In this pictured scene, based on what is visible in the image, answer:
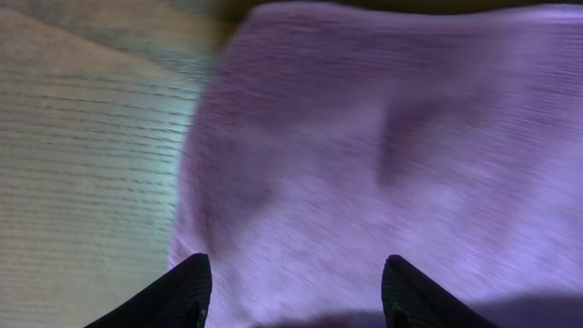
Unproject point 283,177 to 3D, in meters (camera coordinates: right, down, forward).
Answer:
(-0.004, 0.005, 0.114)

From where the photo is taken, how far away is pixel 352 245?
130mm

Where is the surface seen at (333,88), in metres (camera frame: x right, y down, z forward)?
(0.013, -0.025, 0.099)

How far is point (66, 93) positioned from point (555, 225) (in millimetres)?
199

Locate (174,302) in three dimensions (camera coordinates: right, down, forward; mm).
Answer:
(-28, 33, 70)

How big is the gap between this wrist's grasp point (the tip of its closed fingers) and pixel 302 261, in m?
0.04

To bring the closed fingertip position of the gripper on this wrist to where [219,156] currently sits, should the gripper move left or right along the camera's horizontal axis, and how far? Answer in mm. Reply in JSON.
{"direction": "left", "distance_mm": 26}

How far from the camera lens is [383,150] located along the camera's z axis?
110 millimetres

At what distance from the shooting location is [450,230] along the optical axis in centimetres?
12.8

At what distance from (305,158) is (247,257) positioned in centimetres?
5.5

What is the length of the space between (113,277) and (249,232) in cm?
6.9

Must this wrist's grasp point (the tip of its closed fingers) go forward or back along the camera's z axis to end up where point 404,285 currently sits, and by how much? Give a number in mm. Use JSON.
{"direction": "back", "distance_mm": 19}

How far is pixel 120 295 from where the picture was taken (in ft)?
0.46

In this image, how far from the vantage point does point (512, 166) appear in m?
0.11

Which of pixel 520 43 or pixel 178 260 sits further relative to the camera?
pixel 178 260

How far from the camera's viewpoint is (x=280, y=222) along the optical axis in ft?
0.41

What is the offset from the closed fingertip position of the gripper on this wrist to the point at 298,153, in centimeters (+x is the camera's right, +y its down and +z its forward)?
(0.3, -3.8, 1.4)

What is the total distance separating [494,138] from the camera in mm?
109

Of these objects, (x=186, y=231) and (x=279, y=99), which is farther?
(x=186, y=231)

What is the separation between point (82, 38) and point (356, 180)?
10.3 centimetres

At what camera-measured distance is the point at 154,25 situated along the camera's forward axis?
0.09 metres

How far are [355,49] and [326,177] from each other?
0.05 m

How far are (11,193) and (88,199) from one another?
2.8 centimetres

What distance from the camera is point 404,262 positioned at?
85mm
